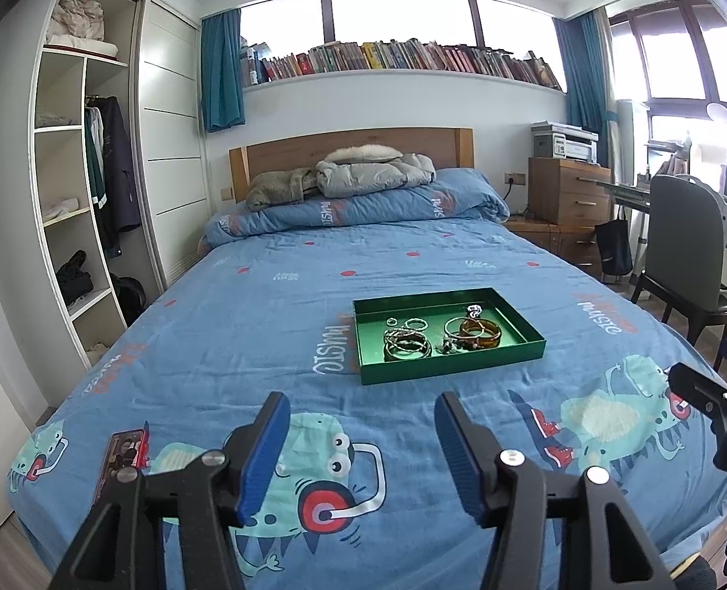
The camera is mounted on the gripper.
> I'm trying to figure out if the red phone or the spot at <226, 162> is closer to the camera. Which? Reply in plain English.
Looking at the red phone and the spot at <226, 162>, the camera sits closer to the red phone.
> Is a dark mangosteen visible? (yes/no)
No.
